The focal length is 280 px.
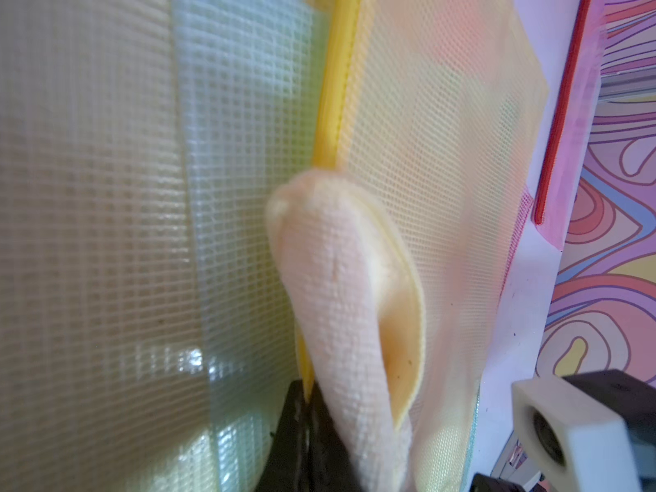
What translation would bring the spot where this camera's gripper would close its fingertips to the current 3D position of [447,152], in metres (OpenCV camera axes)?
(0.068, -0.093, 0.047)

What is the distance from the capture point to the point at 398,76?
0.100m

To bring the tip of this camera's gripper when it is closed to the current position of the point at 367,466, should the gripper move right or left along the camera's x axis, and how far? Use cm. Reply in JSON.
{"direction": "right", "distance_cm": 1.8}

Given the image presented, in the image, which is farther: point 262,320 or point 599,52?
point 599,52

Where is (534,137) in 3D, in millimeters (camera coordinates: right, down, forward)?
(199, -99, 287)

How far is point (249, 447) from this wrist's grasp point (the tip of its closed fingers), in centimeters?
2.6

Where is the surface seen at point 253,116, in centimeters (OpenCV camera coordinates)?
(-2.0, -3.2, 7.0)

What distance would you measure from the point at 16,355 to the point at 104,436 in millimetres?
29

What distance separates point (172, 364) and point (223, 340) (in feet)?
0.049

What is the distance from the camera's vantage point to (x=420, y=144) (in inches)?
4.78

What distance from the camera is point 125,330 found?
0.202 ft

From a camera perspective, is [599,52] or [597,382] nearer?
[597,382]

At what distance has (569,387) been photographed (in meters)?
0.126

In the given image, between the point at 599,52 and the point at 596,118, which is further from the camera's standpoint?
the point at 596,118

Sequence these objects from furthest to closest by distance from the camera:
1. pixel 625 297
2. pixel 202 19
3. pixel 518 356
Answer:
1. pixel 625 297
2. pixel 518 356
3. pixel 202 19

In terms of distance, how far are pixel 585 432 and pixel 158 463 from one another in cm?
14.0

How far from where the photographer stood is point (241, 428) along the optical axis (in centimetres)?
9.1

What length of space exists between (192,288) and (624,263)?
0.776 m

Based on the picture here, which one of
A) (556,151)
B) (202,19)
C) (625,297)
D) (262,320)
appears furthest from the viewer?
(625,297)

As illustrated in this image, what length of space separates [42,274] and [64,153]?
2.2 centimetres

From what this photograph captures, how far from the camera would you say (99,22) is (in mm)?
47

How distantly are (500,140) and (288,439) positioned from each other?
0.702ft

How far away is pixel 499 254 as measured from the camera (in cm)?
25.7

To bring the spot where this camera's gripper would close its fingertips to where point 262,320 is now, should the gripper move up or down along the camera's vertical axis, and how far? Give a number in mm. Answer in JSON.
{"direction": "up", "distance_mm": 26}

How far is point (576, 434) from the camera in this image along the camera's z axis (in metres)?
0.105

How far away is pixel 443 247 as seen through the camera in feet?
0.522

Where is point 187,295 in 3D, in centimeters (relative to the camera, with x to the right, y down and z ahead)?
(-3.8, 1.2, 7.1)
